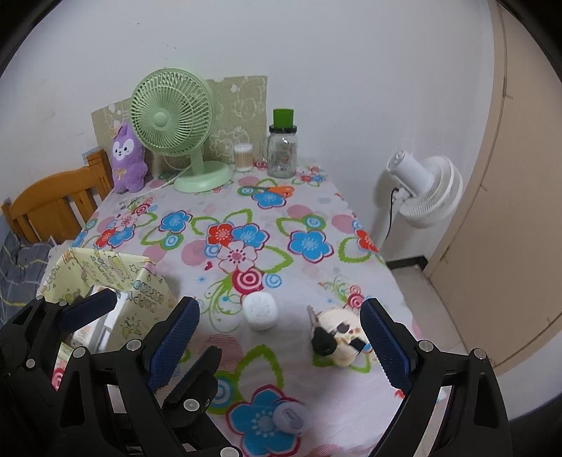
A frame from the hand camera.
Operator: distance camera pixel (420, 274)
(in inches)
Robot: 48.7 inches
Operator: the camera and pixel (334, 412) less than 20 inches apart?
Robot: yes
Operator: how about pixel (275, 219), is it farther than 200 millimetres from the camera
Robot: yes
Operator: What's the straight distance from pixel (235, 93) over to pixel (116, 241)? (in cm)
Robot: 50.9 centimetres
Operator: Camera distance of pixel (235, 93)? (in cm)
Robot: 51.4 centimetres
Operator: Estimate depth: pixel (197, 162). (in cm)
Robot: 52.9 centimetres
